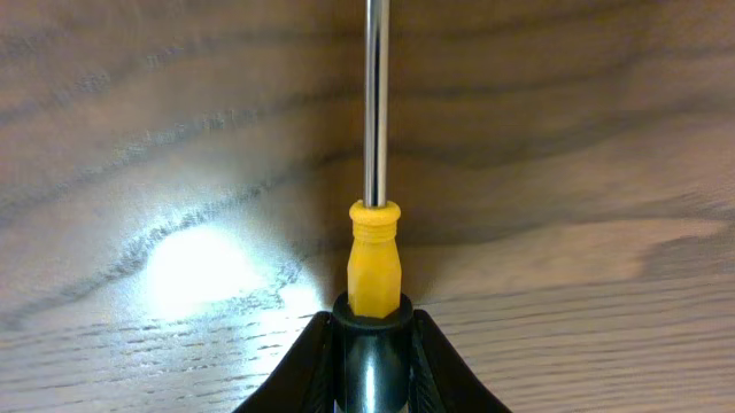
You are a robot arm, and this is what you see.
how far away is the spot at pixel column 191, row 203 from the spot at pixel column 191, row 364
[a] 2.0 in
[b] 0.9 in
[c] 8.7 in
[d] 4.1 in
a

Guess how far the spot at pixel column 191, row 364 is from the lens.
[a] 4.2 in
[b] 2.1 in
a

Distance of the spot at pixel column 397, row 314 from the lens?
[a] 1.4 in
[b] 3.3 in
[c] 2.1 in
b

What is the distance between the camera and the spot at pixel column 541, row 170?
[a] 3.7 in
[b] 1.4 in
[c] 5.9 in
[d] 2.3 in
a

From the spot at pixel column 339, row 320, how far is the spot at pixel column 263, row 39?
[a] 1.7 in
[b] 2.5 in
b

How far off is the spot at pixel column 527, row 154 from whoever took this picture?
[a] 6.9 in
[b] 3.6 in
b

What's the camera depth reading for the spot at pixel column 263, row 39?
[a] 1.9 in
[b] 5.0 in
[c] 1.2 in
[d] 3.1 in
d

